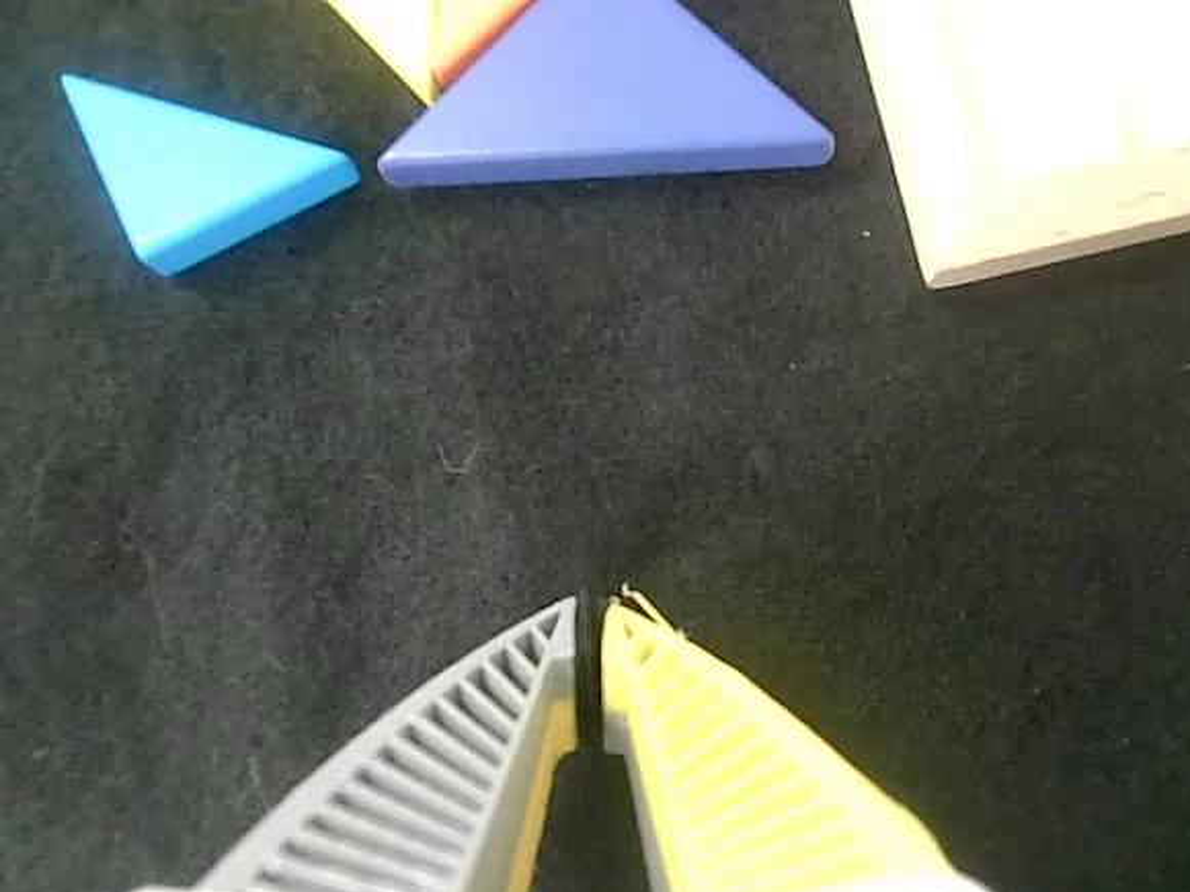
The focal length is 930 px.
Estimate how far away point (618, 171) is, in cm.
13.7
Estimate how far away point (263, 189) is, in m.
0.139
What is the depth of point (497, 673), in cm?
11.3
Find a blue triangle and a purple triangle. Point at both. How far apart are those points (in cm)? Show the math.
Blue triangle: at (193, 165), depth: about 14.1 cm
Purple triangle: at (610, 105), depth: about 13.4 cm
Gap in the image plane: about 6.3 cm
Depth gap = 14.1 - 13.4 = 0.7 cm
Total distance = sqrt(gap in the image plane^2 + depth gap^2) = sqrt(6.3^2 + 0.7^2) = 6.3 cm
